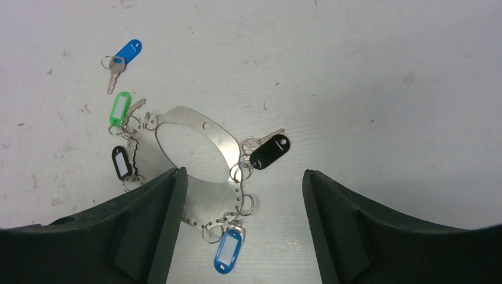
How far do the fingertips need to slide left or right to match up with the black tag at (274, 148)? Tell me briefly.
Around 0.030 m to the right.

How distant is the green tag at (122, 100) from the gripper fingertips? Tell me briefly.
Approximately 0.263 m.

Along the gripper's pointing direction, how far is the fingertip plane from the black tag at (274, 148)? Tell me briefly.
0.091 m in the pointing direction.

fingers to the blue tag at (131, 49) how far
Tell me briefly.
Roughly 0.286 m.

